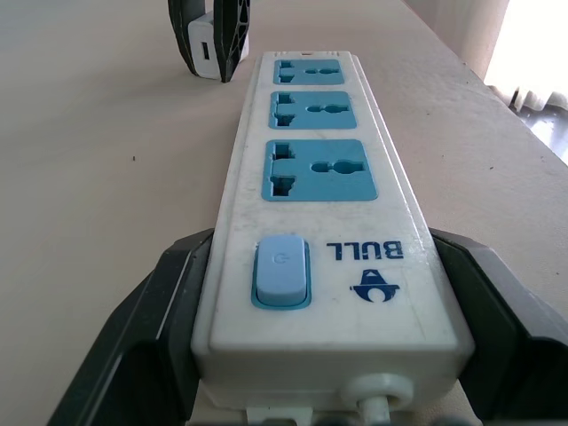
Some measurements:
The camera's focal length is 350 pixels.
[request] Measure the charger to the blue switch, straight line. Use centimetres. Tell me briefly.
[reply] About 21.0 cm apart.
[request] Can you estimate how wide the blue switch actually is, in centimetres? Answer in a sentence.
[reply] It's about 1.2 cm across.
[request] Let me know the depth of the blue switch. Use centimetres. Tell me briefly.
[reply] Somewhere near 7.5 cm.
